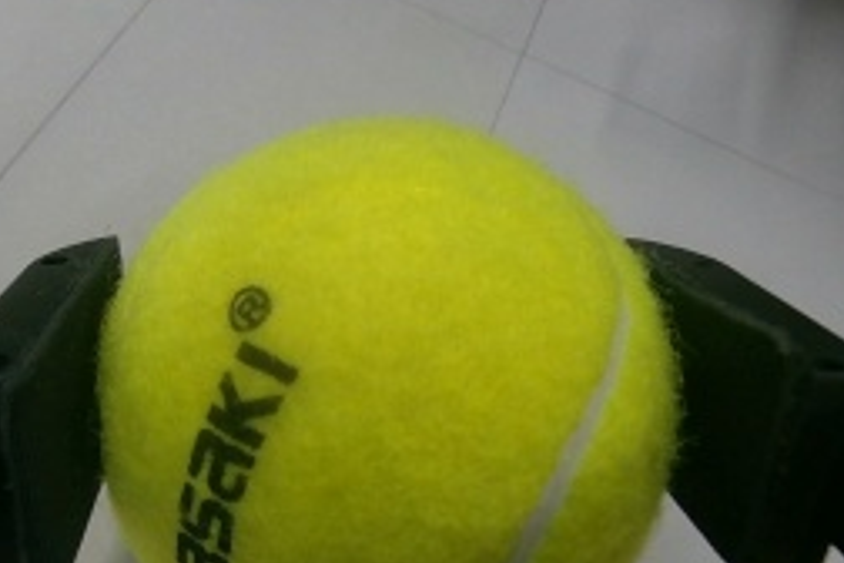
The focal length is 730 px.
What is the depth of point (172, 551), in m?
0.080
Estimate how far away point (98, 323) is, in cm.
9.7
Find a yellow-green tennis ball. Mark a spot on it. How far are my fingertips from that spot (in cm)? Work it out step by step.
Where the fingertips would meet: pixel (352, 320), depth ≈ 10.8 cm
Yellow-green tennis ball: pixel (386, 370), depth ≈ 6.9 cm
Ahead = object depth - fingertip depth = 6.9 - 10.8 = -3.9 cm
Right of the fingertips ≈ 0.2 cm
Down from the fingertips ≈ 0.6 cm
Distance = √(ahead² + right² + down²) = √((-3.9)² + 0.2² + 0.6²) = 4.0 cm
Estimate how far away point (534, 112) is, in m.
0.191
